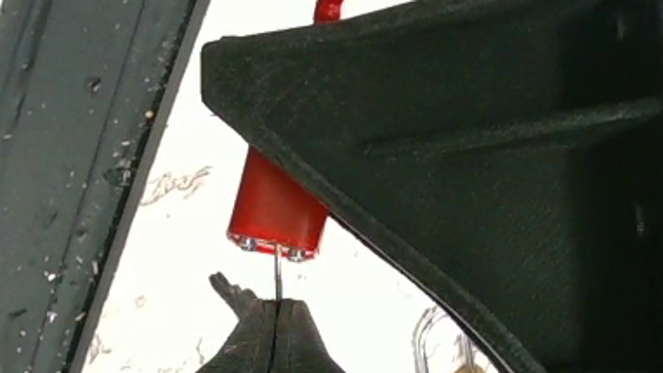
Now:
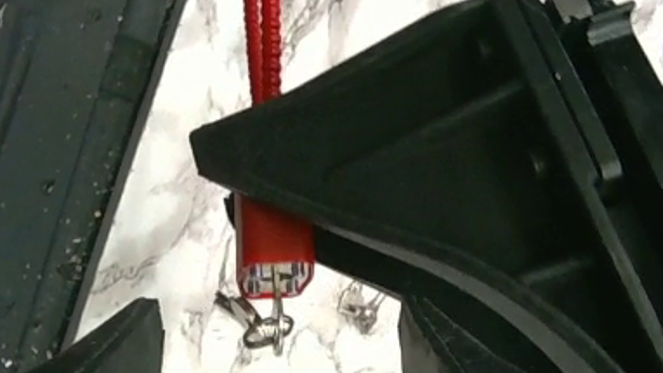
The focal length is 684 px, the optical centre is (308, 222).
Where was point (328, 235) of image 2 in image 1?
moved
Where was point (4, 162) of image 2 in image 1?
[44, 55]
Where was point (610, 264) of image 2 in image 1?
moved
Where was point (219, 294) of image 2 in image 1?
hidden
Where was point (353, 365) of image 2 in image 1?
hidden
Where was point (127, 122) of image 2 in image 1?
[185, 8]
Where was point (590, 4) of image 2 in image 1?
moved
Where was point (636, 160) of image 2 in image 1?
moved
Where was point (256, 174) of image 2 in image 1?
moved
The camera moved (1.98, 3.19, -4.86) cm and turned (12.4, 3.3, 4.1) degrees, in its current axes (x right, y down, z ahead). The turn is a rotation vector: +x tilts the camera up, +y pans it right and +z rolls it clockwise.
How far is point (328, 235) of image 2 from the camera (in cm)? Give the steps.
In image 1: it moved, so can't triangulate
Estimated depth ≈ 19.4 cm
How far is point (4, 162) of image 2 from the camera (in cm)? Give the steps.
In image 1: (44, 55)
Lens distortion: small
Without the rotation = (44, 55) rotated by (-12.4, -3.3, -4.1) degrees = (-1, 224)
Disparity in y = 224 − 162 = 62 px
Pixels from centre = 224 − 222 = 2 px
Depth = (focal length × move down − pixels from centre × move ahead) / disparity = (684 × 3.19 − 2 × (-4.86)) / 62 = (2181.96 − (-9.72)) / 62 = 2191.68 / 62 = 35.3 cm
